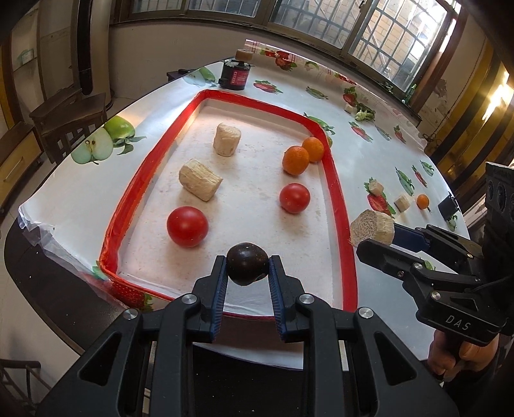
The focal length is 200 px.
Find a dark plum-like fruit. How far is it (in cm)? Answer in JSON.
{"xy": [247, 259], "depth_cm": 11.1}
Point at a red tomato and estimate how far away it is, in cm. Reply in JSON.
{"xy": [188, 226], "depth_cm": 14.0}
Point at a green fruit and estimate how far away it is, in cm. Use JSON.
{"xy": [118, 128], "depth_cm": 20.0}
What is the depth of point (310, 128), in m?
0.31
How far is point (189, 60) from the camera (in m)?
1.18
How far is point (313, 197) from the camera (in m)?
0.23
